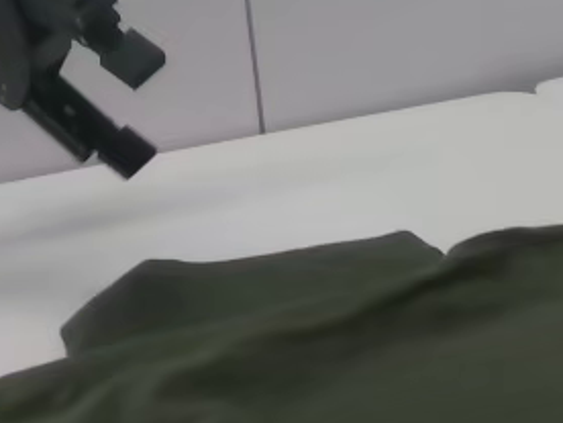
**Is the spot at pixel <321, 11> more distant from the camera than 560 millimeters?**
yes

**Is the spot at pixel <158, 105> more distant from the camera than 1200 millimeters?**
no

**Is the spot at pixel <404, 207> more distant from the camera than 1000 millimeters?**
no

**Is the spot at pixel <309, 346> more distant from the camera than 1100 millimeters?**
no

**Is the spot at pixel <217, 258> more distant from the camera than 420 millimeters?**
yes

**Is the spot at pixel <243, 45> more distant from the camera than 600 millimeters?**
yes

